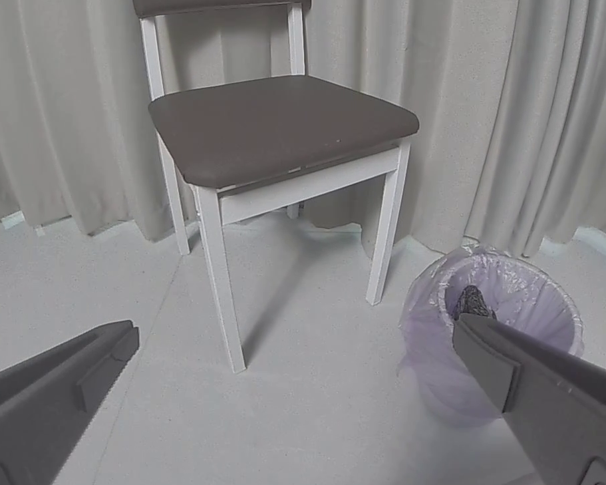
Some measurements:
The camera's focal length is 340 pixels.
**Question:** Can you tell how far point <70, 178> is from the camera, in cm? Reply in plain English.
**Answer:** In this image, the depth of point <70, 178> is roughly 78.6 cm.

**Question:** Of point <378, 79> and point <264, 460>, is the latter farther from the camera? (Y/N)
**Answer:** N

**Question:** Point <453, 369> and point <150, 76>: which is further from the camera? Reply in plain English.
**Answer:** Of the two, point <453, 369> and point <150, 76>, the farther is point <150, 76>.

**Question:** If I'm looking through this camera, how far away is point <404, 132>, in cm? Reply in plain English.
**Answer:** Relative to the camera, point <404, 132> sits at a depth of 49.7 cm.

